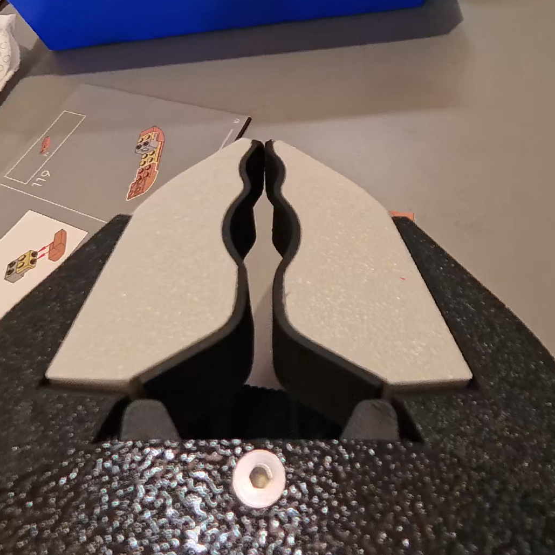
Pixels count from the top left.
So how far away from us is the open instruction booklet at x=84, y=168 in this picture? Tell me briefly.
9.1 inches, roughly.
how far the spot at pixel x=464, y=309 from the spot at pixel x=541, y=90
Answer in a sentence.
The distance is about 7.5 inches.
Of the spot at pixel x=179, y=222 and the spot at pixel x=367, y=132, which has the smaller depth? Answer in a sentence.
The spot at pixel x=179, y=222 is closest.
